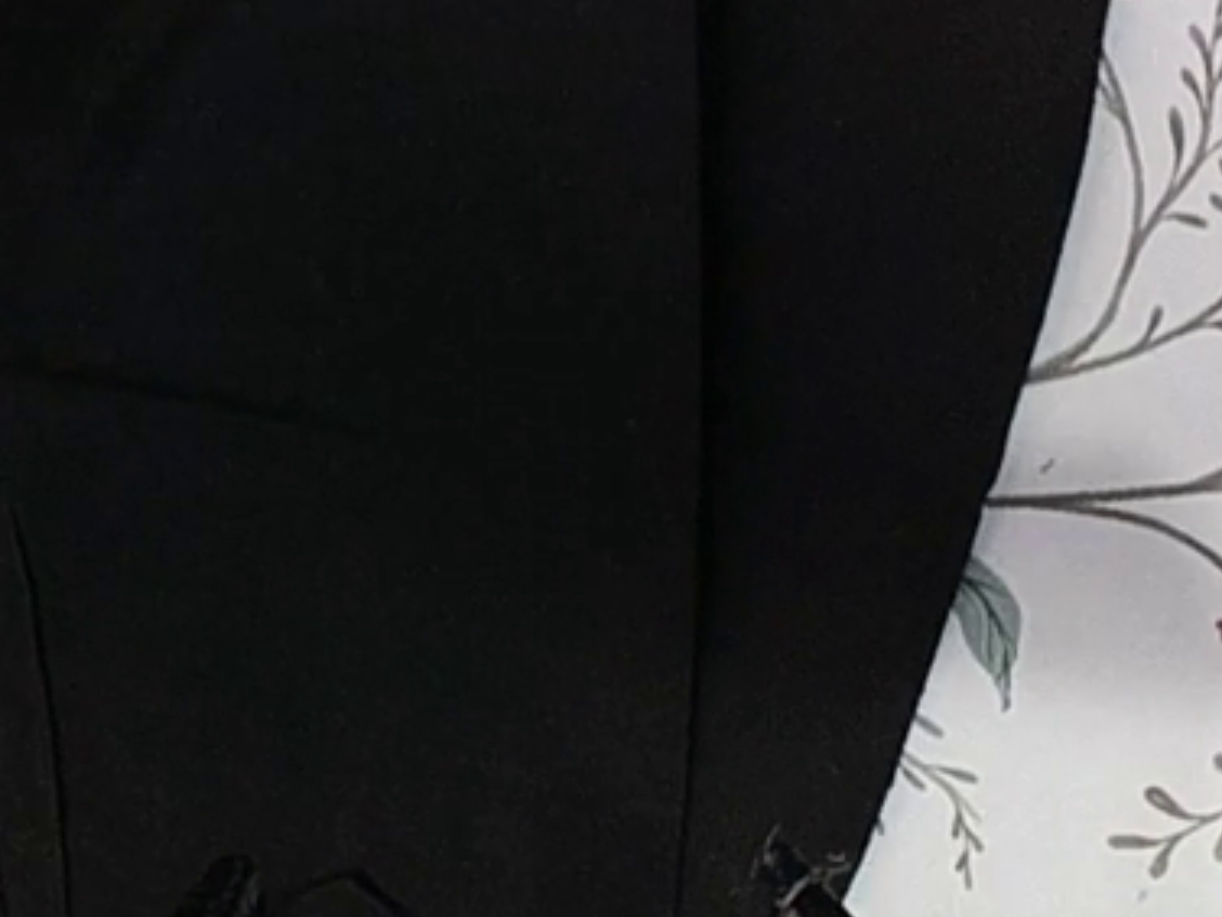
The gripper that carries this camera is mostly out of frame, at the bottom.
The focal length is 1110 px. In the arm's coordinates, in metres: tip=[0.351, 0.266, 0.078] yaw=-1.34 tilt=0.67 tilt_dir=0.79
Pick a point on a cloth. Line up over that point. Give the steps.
Cloth: pixel (261, 486)
Where the gripper would land: (667, 744)
Error right in the picture ~ -0.067 m
Error up in the picture ~ 0.038 m
Picture right, in the arm's axes = (cos(yaw), sin(yaw)) = (cos(-1.34), sin(-1.34)) = (0.229, -0.973)
Picture up, in the arm's axes = (-sin(yaw), cos(yaw)) = (0.973, 0.229)
Move = error right * picture right + error up * picture up = -0.067 * (0.229, -0.973) + 0.038 * (0.973, 0.229) = (0.022, 0.074) m
Target = tip + move = (0.351, 0.266) + (0.022, 0.074) = (0.373, 0.340) m
Length of the move = sqrt(0.022**2 + 0.074**2) = 0.077 m
Lined up before the move (within 0.02 m)? 0.077 >= 0.02, so no
